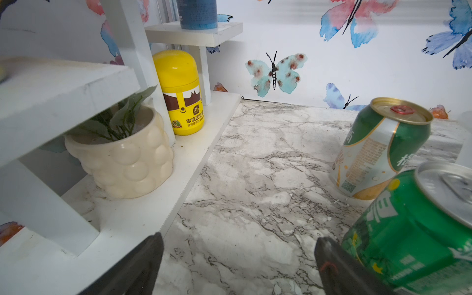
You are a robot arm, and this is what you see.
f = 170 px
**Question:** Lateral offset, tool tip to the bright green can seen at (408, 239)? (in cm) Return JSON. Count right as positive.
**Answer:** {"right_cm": 11}

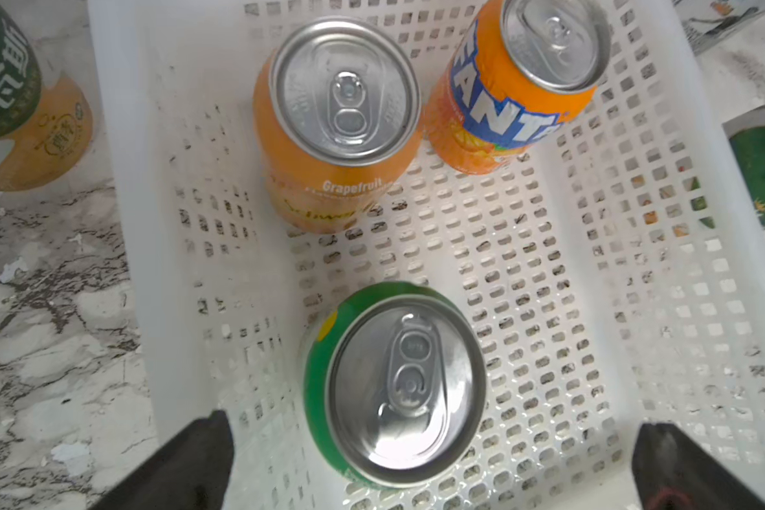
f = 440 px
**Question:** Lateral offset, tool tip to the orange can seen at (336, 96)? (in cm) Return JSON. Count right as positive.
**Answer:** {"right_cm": -3}

